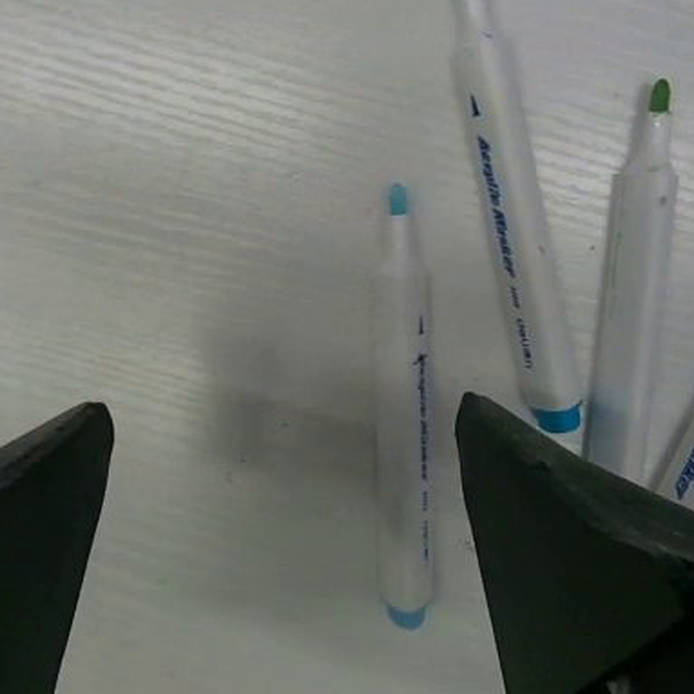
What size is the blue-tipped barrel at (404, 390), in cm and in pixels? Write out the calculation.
Physical size ≈ 11.6 cm
Edges: (402, 185), (407, 627)
Size in pixels = sqrt((407 - 402)^2 + (627 - 185)^2) = 442 px
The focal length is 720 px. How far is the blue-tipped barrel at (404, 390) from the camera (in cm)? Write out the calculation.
Depth = focal length * physical size / size in pixels = 720 * 11.6 / 442 = 18.9 cm
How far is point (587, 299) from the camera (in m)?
0.171
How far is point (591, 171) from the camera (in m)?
0.166
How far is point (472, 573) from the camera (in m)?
0.186
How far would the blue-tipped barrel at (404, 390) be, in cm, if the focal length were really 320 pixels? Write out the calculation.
Depth = focal length * physical size / size in pixels = 320 * 11.6 / 442 = 8.4 cm
